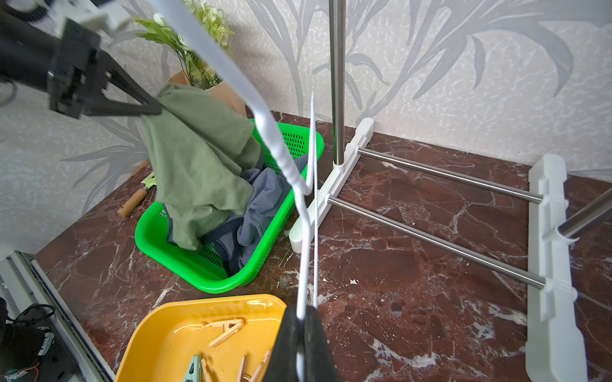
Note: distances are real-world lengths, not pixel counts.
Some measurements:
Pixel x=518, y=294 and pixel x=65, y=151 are 102.0 cm apart.
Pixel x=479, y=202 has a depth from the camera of 43.3 cm.
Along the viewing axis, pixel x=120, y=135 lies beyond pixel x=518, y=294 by 33.1 cm.
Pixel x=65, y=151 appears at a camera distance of 56.9 cm.
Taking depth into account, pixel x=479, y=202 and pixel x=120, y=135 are 96.2 cm apart.
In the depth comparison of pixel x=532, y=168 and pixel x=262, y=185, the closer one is pixel x=262, y=185.
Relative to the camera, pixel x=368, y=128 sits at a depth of 55.7 cm.
